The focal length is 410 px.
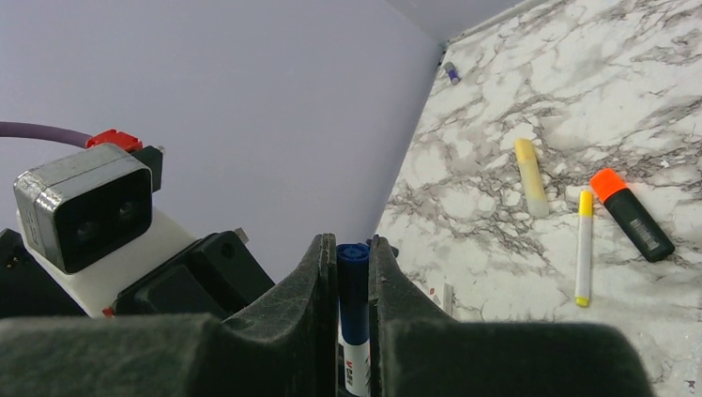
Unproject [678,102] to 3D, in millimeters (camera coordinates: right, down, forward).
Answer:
(325, -95, 384)

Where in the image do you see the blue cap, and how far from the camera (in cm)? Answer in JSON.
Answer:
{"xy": [352, 271], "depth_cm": 12.9}

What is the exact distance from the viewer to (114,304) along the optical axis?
6.65 inches

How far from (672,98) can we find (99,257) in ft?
1.635

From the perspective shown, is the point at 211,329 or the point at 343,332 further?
the point at 343,332

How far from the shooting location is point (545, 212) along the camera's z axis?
1.493 ft

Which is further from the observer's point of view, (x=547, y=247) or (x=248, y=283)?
(x=547, y=247)

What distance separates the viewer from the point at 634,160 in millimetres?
397

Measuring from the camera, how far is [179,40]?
0.659 meters

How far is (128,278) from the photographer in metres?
0.184

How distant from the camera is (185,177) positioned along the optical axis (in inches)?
26.06

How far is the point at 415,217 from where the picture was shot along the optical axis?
2.209ft

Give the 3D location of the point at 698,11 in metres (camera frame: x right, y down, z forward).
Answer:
(0.367, -0.197, 0.406)

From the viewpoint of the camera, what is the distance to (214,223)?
683mm

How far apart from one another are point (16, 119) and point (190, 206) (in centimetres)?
24.9

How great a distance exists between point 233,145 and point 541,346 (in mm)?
706

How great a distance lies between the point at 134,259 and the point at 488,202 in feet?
1.507

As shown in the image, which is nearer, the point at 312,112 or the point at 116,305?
the point at 116,305
